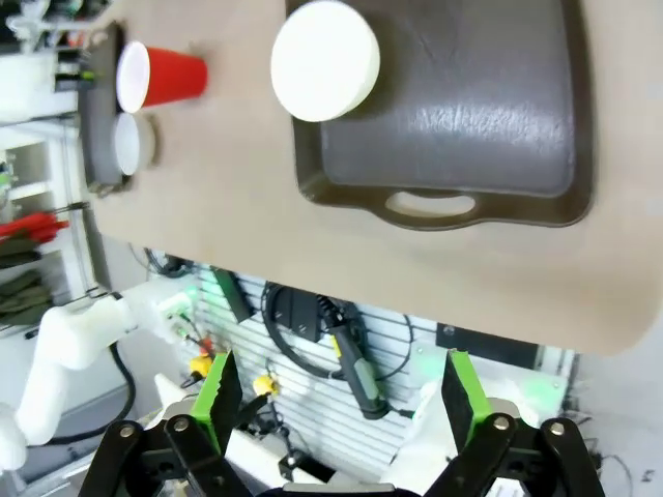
Q: Calculate the distance from point x=73, y=255 to point x=213, y=318. (in cm) Just the number.
A: 338.5
Q: Could you estimate how far point x=73, y=255 is from the camera, in cm? Just the number.
A: 325.2
Q: Tell me the distance from the viewpoint to point x=433, y=300. (in cm) Just the number.
A: 36.4
Q: Camera-to-point x=181, y=236 range, in cm? Just the number.
A: 62.0
Q: Need to know the nearer one: point x=349, y=415 or point x=146, y=98.
A: point x=146, y=98
Q: Which object lies further away from the lens, point x=213, y=318 or point x=525, y=37?
A: point x=213, y=318
Q: Point x=349, y=415 from point x=181, y=236, distance, in cm? Just the number.
A: 47.1
